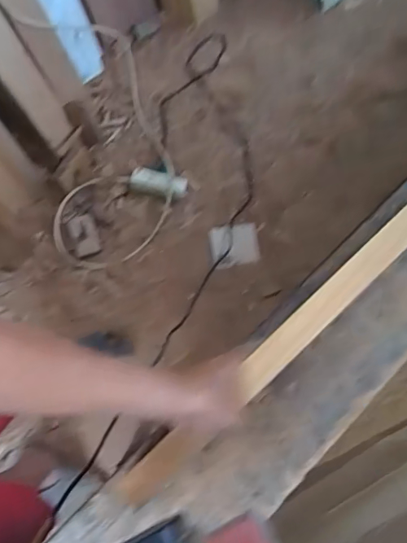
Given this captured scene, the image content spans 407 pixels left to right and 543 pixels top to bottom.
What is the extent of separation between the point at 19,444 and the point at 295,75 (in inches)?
55.36

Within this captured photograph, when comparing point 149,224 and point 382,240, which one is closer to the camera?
point 382,240

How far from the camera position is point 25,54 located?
1173 millimetres

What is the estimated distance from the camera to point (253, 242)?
53.22 inches

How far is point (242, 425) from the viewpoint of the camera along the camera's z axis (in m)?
0.647

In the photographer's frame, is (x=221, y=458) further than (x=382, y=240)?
Yes

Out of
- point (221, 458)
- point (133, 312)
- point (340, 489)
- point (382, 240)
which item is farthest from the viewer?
point (133, 312)

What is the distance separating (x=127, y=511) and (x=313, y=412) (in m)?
0.284

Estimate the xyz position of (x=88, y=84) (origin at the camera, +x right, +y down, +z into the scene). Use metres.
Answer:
(-0.365, -0.594, 1.444)

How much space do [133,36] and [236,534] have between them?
5.149 feet

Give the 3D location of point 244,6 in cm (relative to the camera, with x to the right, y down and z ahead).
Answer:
(14.1, -90.9, 155.6)

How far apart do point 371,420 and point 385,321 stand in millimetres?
512

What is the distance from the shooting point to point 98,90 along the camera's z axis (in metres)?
1.467

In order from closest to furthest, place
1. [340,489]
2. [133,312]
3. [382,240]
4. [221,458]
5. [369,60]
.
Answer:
[382,240] < [221,458] < [340,489] < [133,312] < [369,60]

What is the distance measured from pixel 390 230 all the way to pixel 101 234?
90.3cm

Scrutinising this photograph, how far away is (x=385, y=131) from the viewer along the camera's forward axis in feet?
4.796

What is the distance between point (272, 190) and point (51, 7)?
0.816 meters

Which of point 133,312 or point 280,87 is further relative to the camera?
point 280,87

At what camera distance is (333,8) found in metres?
1.556

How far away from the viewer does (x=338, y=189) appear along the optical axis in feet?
4.619

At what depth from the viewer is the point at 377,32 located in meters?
1.533

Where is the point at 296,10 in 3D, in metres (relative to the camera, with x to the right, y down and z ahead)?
(0.318, -0.890, 1.552)

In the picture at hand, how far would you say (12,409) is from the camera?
16.45 inches
